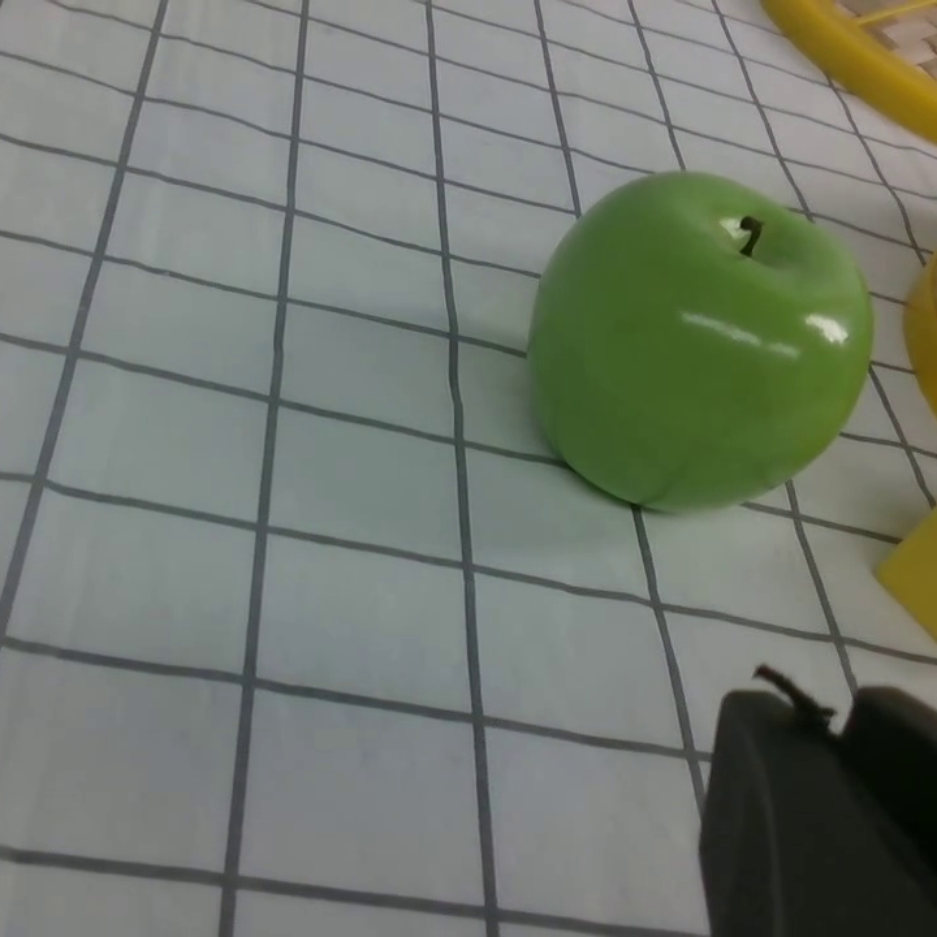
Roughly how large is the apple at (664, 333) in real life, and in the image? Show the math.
True size: about 7.7 cm
Opposite edges: (544, 273), (844, 423)
Size in the image = sqrt((844 - 544)^2 + (423 - 273)^2) = 335 px
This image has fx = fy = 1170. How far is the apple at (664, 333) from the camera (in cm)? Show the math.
Depth = focal length * true size / size in the image = 1170 * 7.7 / 335 = 26.9 cm
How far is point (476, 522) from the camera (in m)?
0.28
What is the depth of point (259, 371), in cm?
28.9
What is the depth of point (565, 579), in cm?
27.3
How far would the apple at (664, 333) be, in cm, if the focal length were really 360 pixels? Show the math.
Depth = focal length * true size / size in the image = 360 * 7.7 / 335 = 8.3 cm
